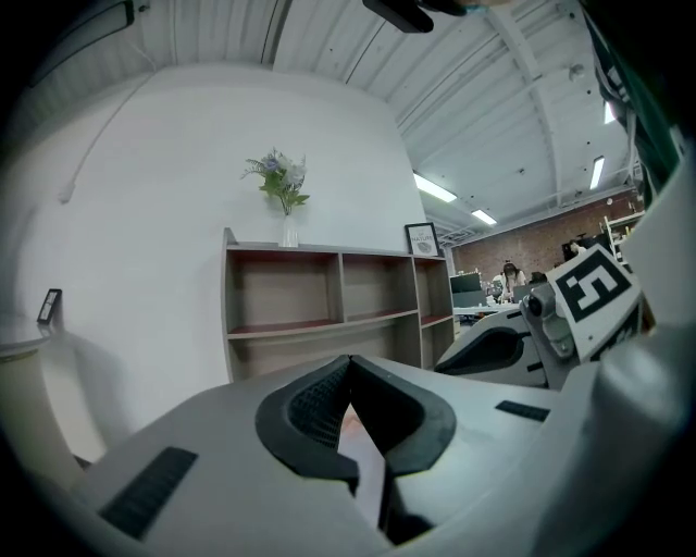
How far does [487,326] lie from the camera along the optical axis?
0.475ft

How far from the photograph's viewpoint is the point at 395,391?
0.212ft

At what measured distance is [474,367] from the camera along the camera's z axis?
136mm

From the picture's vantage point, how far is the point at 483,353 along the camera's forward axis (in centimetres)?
13.6

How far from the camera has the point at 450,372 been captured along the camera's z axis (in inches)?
5.56

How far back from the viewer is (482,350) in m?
0.137
